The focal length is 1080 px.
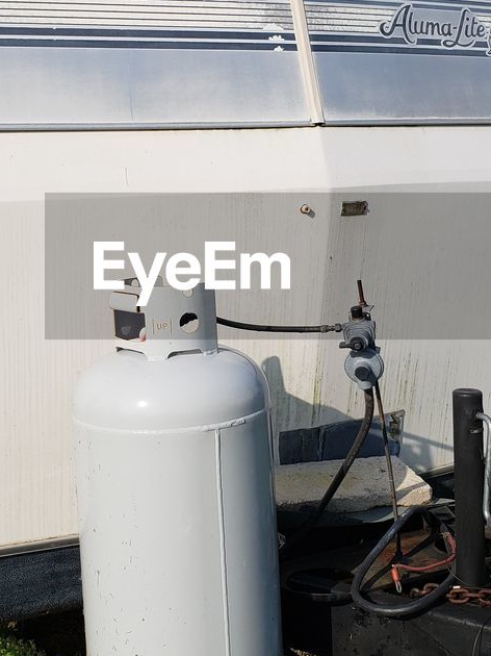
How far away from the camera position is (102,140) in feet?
9.58

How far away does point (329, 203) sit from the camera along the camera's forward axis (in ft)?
10.2

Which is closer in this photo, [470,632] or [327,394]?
[470,632]

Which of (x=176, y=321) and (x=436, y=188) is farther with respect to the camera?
(x=436, y=188)

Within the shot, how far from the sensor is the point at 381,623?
2952 mm

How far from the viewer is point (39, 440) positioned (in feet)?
9.65

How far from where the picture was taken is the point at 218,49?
3.11 metres

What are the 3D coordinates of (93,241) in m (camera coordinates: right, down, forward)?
(-0.41, -0.24, 2.91)

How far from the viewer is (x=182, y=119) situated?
3.03 m

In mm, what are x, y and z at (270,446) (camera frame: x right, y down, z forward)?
(63, 297, 2751)

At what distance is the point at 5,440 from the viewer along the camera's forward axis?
9.50ft

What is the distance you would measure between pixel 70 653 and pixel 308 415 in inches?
53.5

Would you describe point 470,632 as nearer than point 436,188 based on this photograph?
Yes

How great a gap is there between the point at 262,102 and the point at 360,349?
2.53 feet

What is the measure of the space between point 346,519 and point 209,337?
2.80 feet

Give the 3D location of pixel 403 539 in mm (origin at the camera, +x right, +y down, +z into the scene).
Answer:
(474, 636, 3323)

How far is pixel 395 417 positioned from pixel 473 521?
0.67 metres

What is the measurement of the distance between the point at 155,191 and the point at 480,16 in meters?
1.44

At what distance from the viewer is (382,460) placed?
3.49m

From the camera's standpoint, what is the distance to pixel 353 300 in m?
3.31

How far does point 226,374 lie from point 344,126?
100 cm
